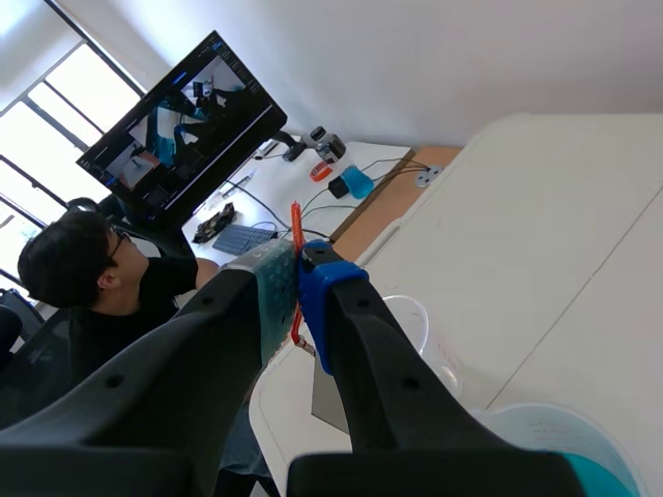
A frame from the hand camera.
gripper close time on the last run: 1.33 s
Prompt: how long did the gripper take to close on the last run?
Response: 1.33 s

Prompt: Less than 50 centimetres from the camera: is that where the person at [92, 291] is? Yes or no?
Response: No

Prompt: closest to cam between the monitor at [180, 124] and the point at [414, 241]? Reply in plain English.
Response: It looks like the point at [414, 241] is nearer.

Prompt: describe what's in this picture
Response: A tilted view past two black gripper fingers pinching a thin red-orange item above a white table, with a person in a black shirt sitting at a desk with a monitor and keyboard.

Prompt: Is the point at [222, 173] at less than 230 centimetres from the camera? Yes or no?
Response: Yes

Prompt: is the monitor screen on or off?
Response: on, showing an image

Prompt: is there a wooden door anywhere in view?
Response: No, there's no wooden door in view.

